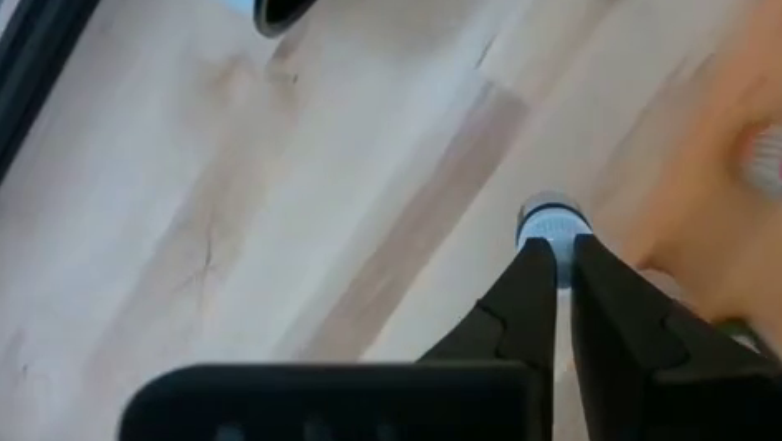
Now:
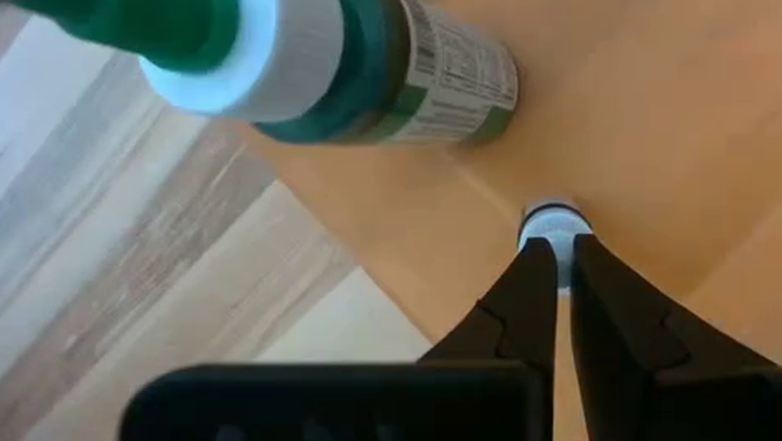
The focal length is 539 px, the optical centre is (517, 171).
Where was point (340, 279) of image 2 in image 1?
out of view
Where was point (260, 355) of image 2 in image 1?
out of view
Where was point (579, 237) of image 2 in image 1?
on the gripper
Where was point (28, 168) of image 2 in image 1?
out of view
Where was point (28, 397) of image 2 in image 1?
out of view
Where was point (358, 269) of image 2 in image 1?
out of view
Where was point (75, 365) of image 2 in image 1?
out of view
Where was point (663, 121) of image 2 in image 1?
out of view
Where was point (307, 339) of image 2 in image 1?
out of view
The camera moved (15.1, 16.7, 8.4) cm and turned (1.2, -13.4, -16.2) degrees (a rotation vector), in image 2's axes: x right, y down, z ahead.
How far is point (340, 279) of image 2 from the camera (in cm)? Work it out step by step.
Match in image 1: out of view, so can't triangulate
Estimated depth ≈ 18.7 cm
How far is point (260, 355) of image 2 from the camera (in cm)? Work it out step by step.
Match in image 1: out of view, so can't triangulate
Estimated depth ≈ 20.1 cm
